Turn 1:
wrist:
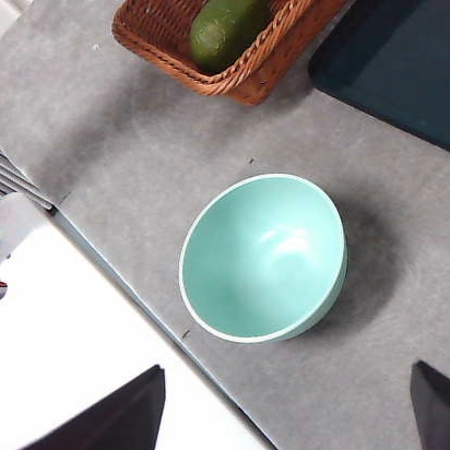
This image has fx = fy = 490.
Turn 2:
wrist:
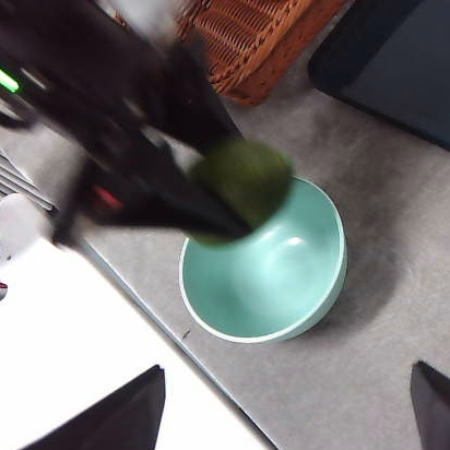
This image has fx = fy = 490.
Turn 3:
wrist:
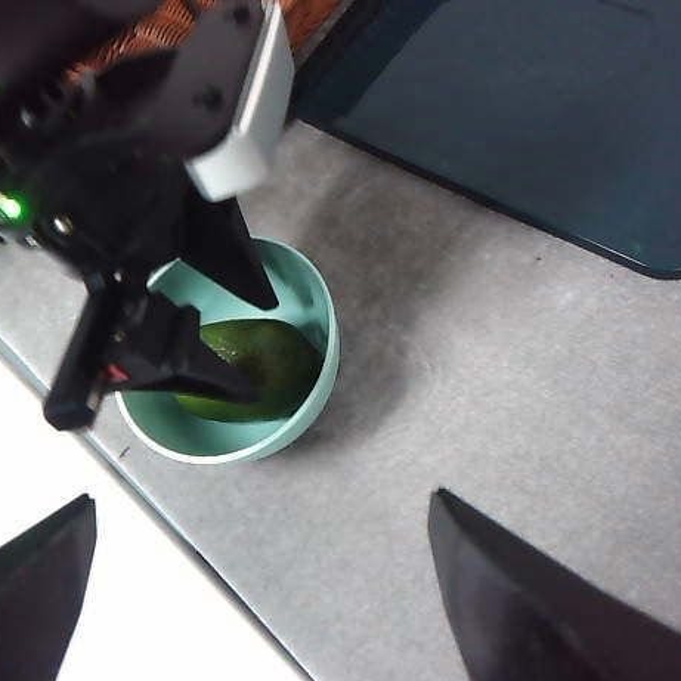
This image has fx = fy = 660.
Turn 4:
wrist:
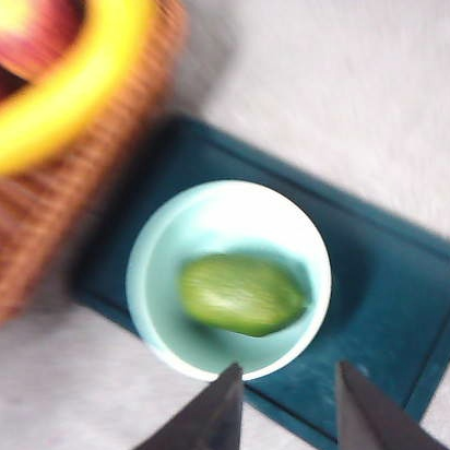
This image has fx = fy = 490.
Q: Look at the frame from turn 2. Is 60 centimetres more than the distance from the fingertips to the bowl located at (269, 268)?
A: Yes.
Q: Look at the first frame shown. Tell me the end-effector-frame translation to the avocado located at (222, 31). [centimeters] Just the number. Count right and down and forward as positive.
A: -5.4, -10.2, 35.2
